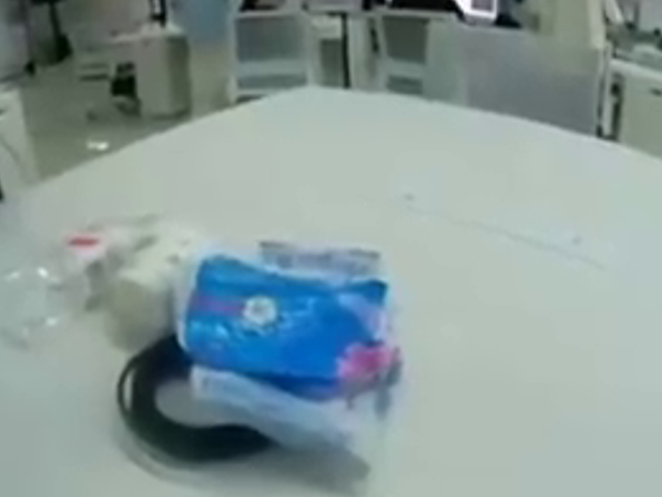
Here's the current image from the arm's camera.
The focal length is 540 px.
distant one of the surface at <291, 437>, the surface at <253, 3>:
surface at <253, 3>
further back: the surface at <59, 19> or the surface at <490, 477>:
surface at <59, 19>
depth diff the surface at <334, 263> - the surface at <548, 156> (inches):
-16
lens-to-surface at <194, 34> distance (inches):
135
